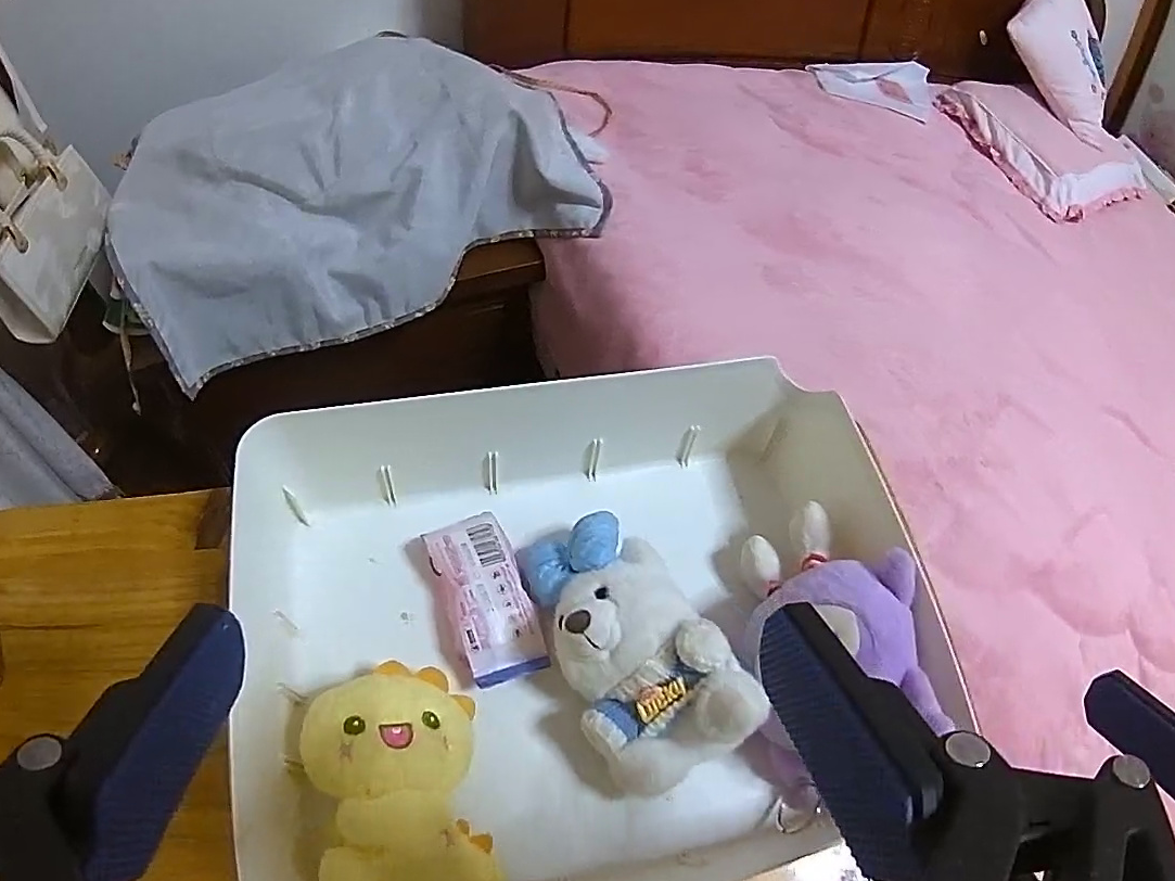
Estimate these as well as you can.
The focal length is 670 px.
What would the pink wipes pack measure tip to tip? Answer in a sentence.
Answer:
My estimate is 8.7 cm.
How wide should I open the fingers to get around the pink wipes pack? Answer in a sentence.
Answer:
I'd put it at 4.1 cm.
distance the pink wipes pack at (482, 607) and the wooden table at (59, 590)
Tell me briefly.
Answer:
26.9 cm
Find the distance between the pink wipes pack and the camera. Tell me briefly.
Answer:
Around 32.2 cm.
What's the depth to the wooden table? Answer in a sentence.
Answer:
The camera is 34.5 cm from the wooden table.
